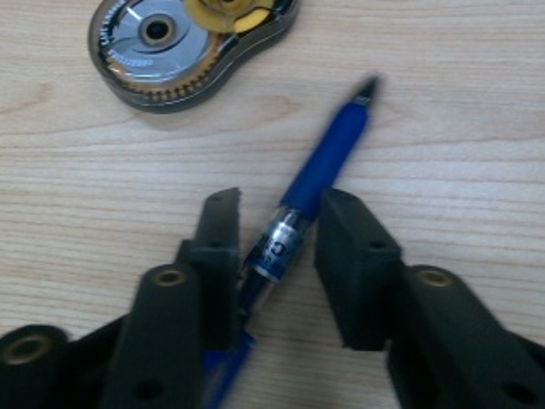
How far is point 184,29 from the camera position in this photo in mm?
121

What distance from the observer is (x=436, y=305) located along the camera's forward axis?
6.3cm

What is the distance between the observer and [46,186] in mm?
121

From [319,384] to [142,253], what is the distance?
6.5 centimetres

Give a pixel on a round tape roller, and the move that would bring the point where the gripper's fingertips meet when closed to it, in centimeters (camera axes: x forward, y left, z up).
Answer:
(181, 38), offset (0.8, 3.0, 6.2)

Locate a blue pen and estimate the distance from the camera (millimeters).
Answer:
(312, 181), 96 millimeters

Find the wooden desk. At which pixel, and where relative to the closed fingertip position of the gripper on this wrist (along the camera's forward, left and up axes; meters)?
(11, 171), offset (0.010, 0.092, 0.018)

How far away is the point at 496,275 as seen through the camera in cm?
11.0

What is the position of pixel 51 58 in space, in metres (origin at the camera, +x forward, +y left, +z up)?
(0.135, 0.085, 0.056)

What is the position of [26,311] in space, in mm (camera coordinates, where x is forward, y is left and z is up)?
(109, 77, -33)

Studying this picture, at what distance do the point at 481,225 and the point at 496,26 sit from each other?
0.236ft

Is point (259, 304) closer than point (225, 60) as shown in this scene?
Yes

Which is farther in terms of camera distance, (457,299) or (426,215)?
(426,215)

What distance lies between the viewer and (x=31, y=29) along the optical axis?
0.140 m

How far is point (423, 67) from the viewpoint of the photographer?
0.129 m

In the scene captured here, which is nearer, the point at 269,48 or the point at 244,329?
the point at 244,329

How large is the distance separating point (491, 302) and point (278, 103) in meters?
0.088

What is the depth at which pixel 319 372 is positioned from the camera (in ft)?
0.340

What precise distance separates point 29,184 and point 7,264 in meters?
0.028

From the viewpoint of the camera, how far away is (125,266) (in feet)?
0.370
